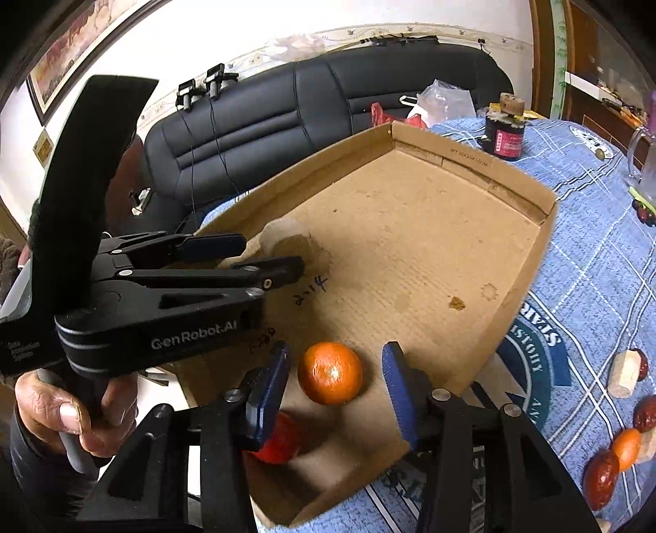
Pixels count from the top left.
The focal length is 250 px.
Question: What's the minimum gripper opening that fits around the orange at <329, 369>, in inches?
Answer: Best guess: 1.3 in.

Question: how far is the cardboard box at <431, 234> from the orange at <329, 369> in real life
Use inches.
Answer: Around 5.2 in.

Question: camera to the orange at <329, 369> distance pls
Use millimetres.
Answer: I'd say 116 mm.

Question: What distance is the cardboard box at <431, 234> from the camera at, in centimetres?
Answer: About 18.7 cm.

